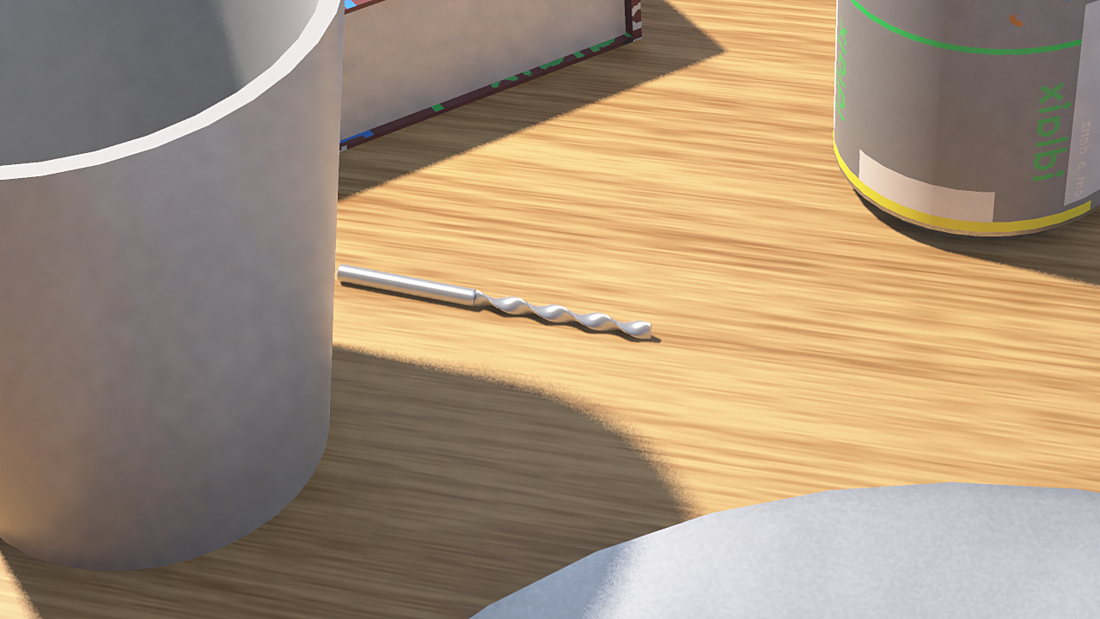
Which of the point at [583, 5] and the point at [986, 7] is at the greater distance from the camera? Answer in a sentence. I'd go with the point at [583, 5].
depth of the point at [926, 609]
[metres] Tell me briefly. 0.314 metres or so.
What depth would a depth sensor at the camera report for the point at [277, 102] in metres? Tell me briefly. 0.297 metres or so.
Compute the depth of the point at [226, 378] in camera coordinates. [metres] Tell me briefly. 0.322 metres from the camera.
please estimate depth for the point at [305, 57]
[metres] Tell me briefly. Roughly 0.299 metres.
What is the direct line distance between the point at [926, 609] and the point at [986, 7] in metres? Tell me briefly. Close to 0.102 metres.
What is the depth value of the point at [627, 573] in metres? Tell me briefly. 0.319 metres, roughly.
